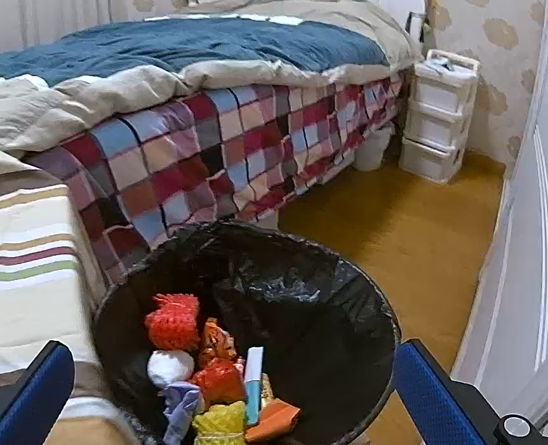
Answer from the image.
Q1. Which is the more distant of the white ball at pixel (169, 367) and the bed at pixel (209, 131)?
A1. bed

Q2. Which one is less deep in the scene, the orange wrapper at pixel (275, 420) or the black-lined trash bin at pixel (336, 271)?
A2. orange wrapper

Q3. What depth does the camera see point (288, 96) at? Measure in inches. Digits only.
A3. 37.2

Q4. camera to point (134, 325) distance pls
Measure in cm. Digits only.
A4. 36.2

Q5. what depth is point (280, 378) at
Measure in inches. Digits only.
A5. 15.2

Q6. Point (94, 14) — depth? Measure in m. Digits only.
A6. 2.002

